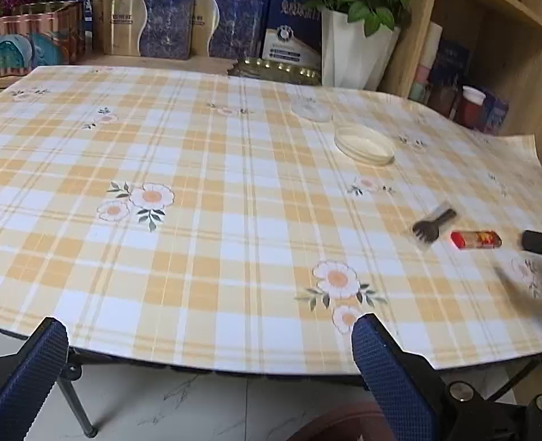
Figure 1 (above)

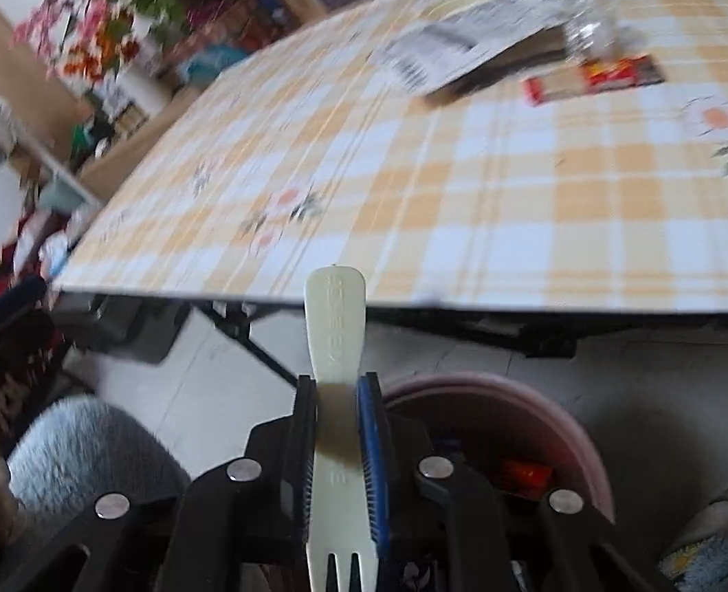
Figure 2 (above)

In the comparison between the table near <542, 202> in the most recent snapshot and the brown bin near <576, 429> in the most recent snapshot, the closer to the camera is the table.
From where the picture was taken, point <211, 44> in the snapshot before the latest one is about 796 millimetres away.
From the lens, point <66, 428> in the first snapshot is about 495 millimetres away.
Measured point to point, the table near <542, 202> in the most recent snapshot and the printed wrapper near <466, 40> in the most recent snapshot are 147 millimetres apart.
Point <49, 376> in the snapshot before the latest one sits 79 millimetres from the camera.
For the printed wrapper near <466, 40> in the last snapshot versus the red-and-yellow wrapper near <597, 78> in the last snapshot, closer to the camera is the red-and-yellow wrapper.
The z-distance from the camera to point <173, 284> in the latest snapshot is 291 millimetres.
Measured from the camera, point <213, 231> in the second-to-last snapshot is 281 millimetres away.
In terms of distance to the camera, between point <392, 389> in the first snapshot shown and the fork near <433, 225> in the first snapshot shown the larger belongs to the fork near <433, 225> in the first snapshot shown.
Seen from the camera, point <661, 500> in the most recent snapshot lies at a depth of 418 millimetres.
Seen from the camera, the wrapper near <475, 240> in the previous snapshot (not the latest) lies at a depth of 358 millimetres.
